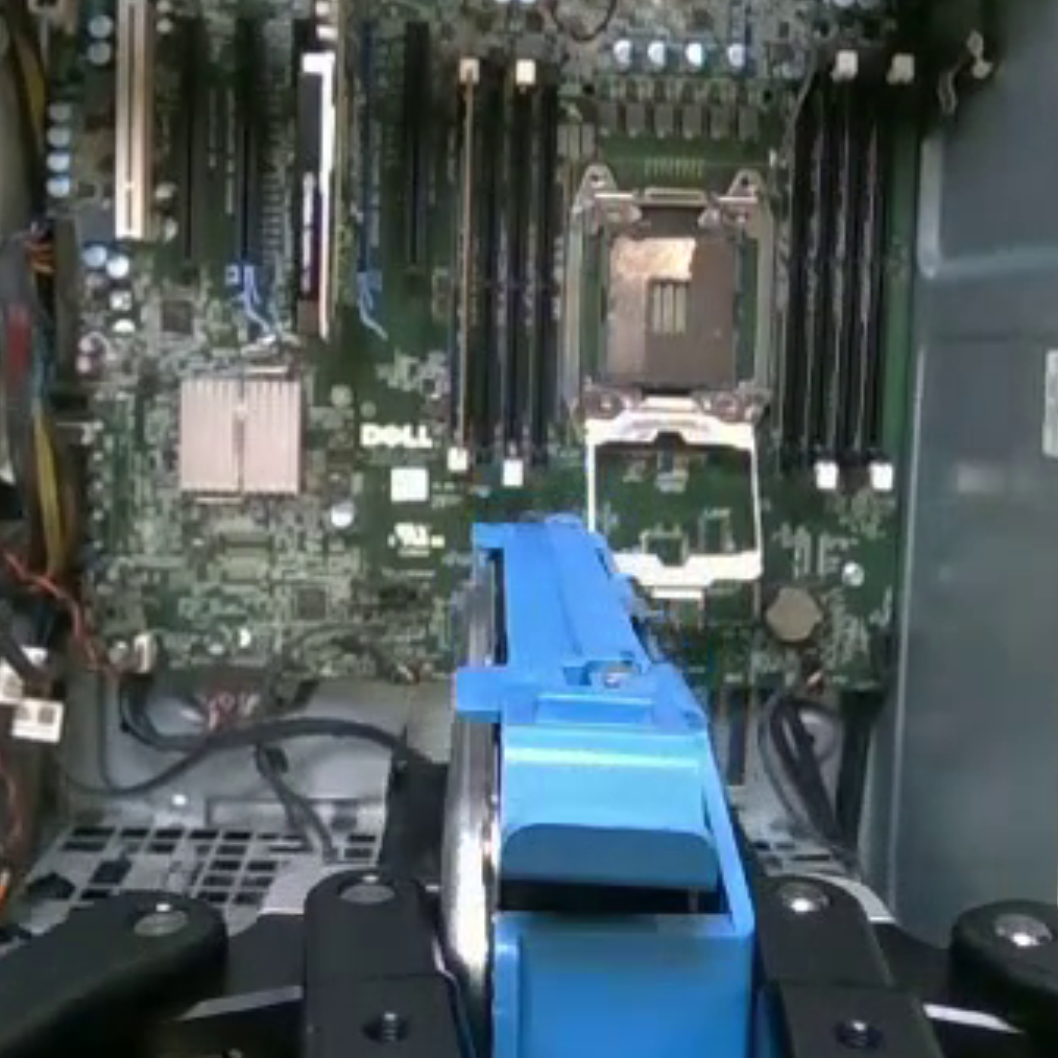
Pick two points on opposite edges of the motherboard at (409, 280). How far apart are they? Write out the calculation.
True span ≈ 31.3 cm
Edge pixels: (61, 280), (906, 280)
Apparent span = 906 - 61 = 845 px
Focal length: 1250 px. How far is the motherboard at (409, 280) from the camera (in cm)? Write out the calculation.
Depth = focal length · true span / apparent span = 1250 · 31.3 / 845 = 46.3 cm
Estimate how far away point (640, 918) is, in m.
0.103
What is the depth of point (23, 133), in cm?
44.7
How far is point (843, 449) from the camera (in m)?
0.468
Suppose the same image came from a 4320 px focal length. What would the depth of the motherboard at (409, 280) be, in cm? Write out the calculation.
Depth = focal length · true span / apparent span = 4320 · 31.3 / 845 = 160.0 cm
